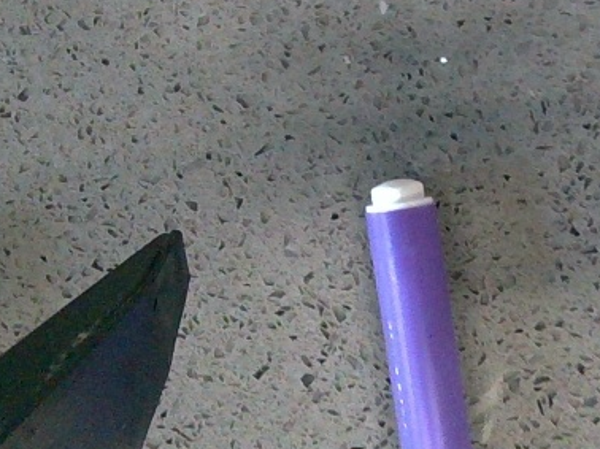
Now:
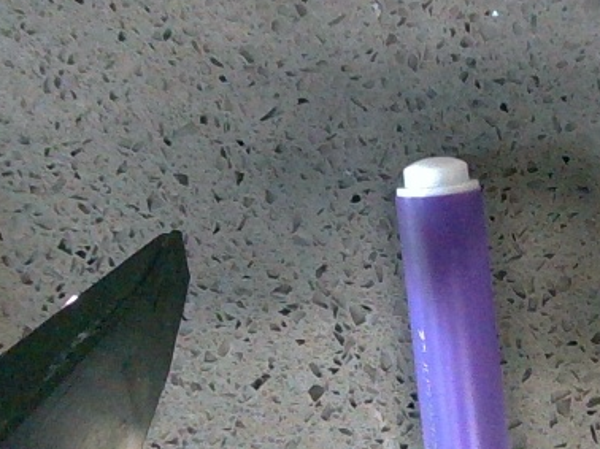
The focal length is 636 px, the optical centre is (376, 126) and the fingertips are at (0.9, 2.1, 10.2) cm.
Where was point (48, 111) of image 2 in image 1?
[82, 154]
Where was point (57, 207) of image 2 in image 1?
[91, 232]
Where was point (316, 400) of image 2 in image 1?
[308, 386]
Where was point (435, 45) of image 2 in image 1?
[395, 87]
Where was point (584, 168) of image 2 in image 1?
[522, 184]
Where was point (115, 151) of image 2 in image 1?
[136, 185]
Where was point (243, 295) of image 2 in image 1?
[245, 300]
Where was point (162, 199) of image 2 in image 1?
[176, 222]
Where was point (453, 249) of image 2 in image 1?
[412, 254]
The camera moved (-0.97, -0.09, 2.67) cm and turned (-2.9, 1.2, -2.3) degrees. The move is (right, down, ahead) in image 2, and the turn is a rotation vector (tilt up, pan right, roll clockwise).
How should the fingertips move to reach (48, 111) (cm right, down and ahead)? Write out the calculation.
Match in image 1: (82, 154)
Lens distortion: small, but the parallax is too slight for a reliable depth
Depth ≈ 12.7 cm
Right of the camera = (x − centre x) × depth / focal length = (48 − 376) × 12.7 / 636 = -6.5 cm
Down from the camera = (y − centre y) × depth / focal length = (111 − 126) × 12.7 / 636 = -0.3 cm
Offset = (right, down, depth) − fingertips = (-6.5, -0.3, 12.7) − (0.9, 2.1, 10.2) = (-7.4, -2.4, 2.5) cm
Is that point where the fingertips would close? no
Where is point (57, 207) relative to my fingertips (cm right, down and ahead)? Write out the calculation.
Match in image 1: (91, 232)
Lens distortion: small
With the camera's turn undone = (91, 232) rotated by (2.9, -1.2, 2.3) degrees = (73, 188)
Shift in y = 188 − 207 = -19 px
Pixels from centre = 188 − 126 = 62 px
Depth = (focal length × move down − pixels from centre × move ahead) / shift = (636 × (-0.09) − 62 × 2.67) / (-19) = (-57.24 − 165.54) / (-19) = -222.78 / (-19) = 11.7 cm
Right of the camera = (x − centre x) × depth / focal length = (57 − 376) × 11.7 / 636 = -5.9 cm
Down from the camera = (y − centre y) × depth / focal length = (207 − 126) × 11.7 / 636 = 1.5 cm
Offset = (right, down, depth) − fingertips = (-5.9, 1.5, 11.7) − (0.9, 2.1, 10.2) = (-6.8, -0.6, 1.5) cm
Is that point where the fingertips would close? no
